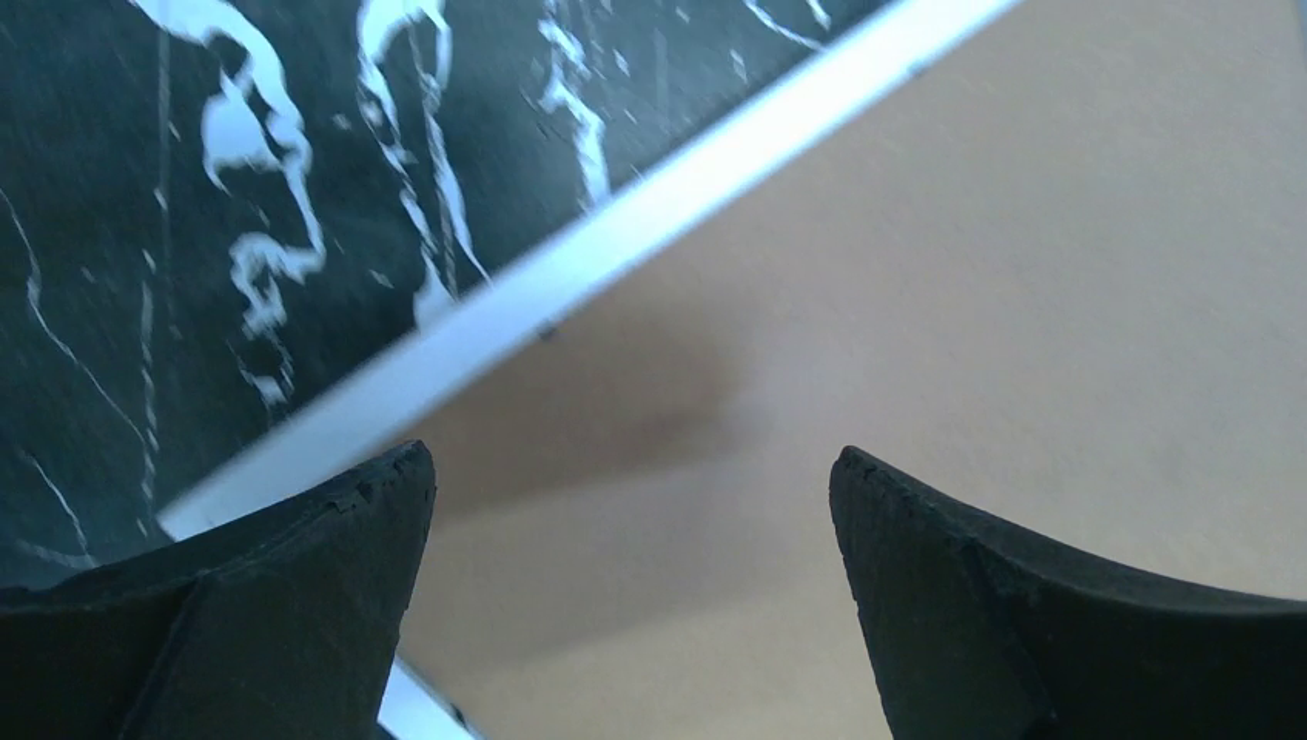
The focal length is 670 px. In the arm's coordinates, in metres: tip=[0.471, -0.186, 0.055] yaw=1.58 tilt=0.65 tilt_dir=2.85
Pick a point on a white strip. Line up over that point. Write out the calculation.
White strip: pixel (392, 392)
Going straight down, the gripper lands at: (606, 411)
Offset right in the picture ≈ -0.055 m
Offset up in the picture ≈ 0.009 m
Picture right, in the arm's axes = (cos(yaw), sin(yaw)) = (cos(1.58), sin(1.58)) = (-0.009, 1.000)
Picture up, in the arm's axes = (-sin(yaw), cos(yaw)) = (-1.000, -0.009)
Move = offset right × picture right + offset up × picture up = -0.055 × (-0.009, 1.000) + 0.009 × (-1.000, -0.009) = (-0.009, -0.055) m
Goal = tip + move = (0.471, -0.186) + (-0.009, -0.055) = (0.462, -0.241) m
Distance to move = √((-0.009)² + (-0.055)²) = 0.056 m
Lined up already (within 0.02 m)? 0.056 ≥ 0.02, so no
